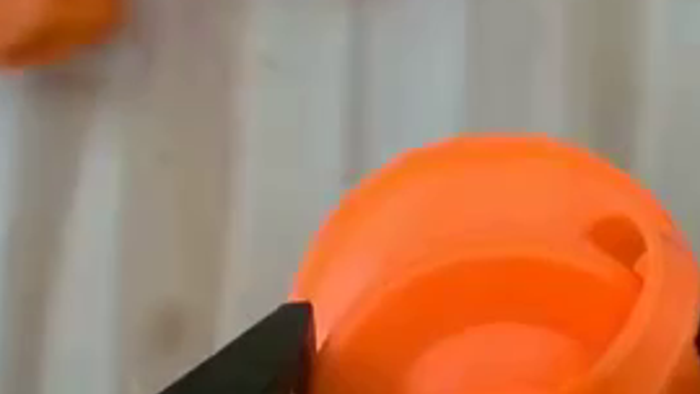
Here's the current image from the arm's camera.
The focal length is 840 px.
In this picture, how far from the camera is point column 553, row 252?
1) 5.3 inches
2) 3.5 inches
2
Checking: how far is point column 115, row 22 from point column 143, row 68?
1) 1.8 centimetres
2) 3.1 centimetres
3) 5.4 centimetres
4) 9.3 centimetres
2
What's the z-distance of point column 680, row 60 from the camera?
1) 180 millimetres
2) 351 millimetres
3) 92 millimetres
2
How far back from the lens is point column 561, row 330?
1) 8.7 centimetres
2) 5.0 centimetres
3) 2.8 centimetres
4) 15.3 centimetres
1
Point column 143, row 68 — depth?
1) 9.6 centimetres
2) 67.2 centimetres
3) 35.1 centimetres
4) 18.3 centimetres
3
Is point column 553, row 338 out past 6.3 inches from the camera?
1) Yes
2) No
2
